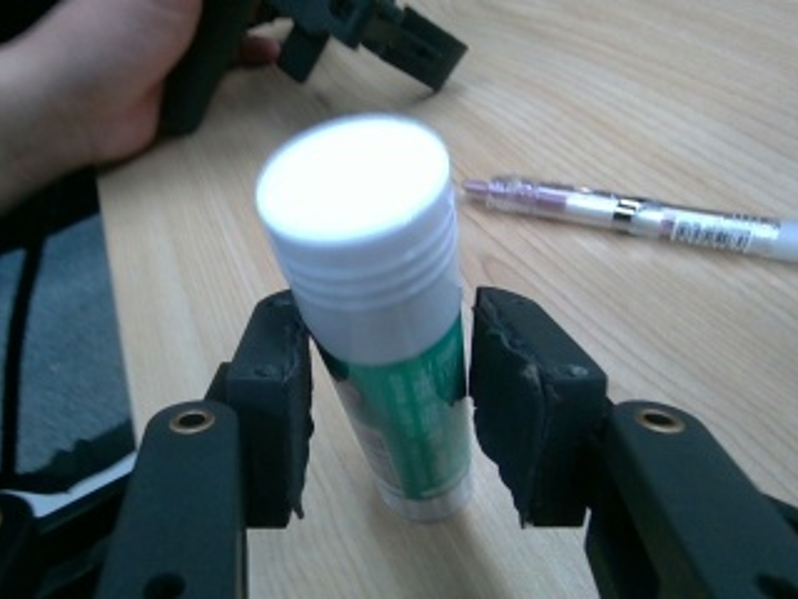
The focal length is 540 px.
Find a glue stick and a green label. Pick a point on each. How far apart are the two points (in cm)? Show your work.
Glue stick: pixel (382, 220), depth ≈ 5.6 cm
Green label: pixel (402, 398), depth ≈ 7.8 cm
Gap across the image ≈ 2.3 cm
Depth gap = 7.8 - 5.6 = 2.2 cm
Distance = √(gap across the image² + depth gap²) = √(2.3² + 2.2²) = 3.2 cm
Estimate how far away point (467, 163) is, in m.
0.219
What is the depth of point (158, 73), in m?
0.233
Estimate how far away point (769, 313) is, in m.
0.149
